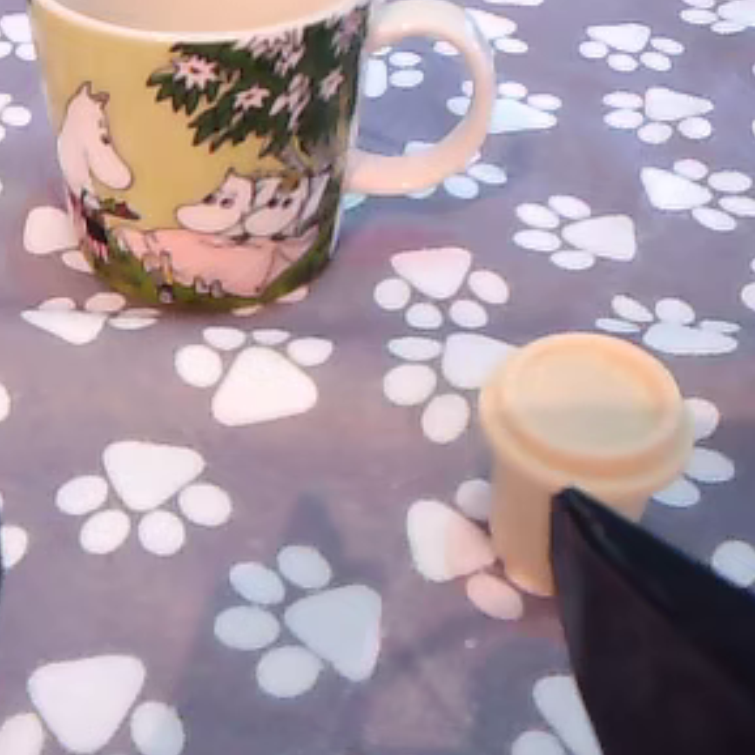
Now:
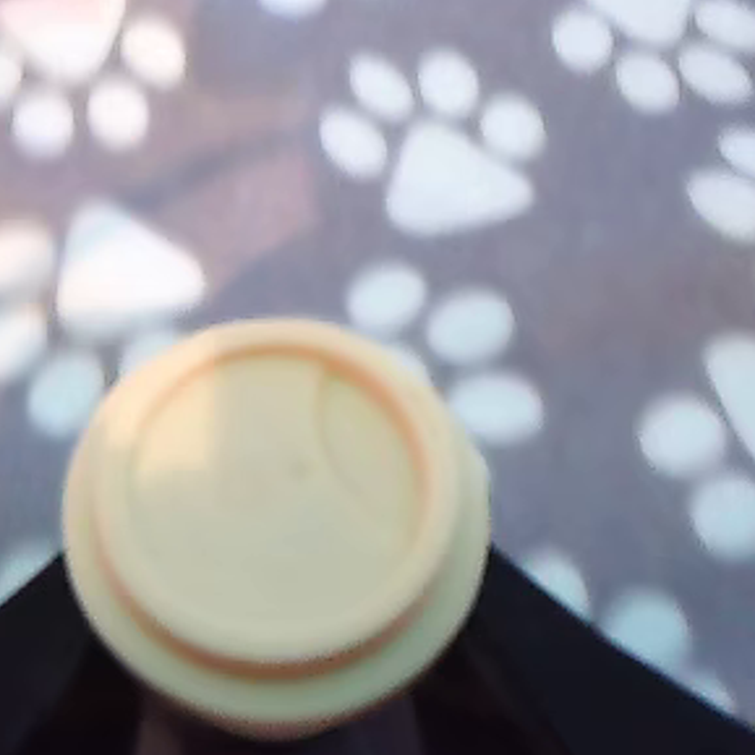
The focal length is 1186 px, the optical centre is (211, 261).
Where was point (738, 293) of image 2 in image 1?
out of view
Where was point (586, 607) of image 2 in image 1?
out of view
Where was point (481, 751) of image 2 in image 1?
on the gripper
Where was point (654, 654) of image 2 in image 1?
out of view
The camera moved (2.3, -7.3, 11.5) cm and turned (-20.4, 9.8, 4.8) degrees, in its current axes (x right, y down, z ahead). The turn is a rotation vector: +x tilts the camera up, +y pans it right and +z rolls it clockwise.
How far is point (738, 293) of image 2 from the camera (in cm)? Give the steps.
In image 1: out of view, so can't triangulate
Depth ≈ 15.7 cm
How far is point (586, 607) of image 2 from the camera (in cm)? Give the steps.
In image 1: out of view, so can't triangulate
Depth ≈ 13.6 cm
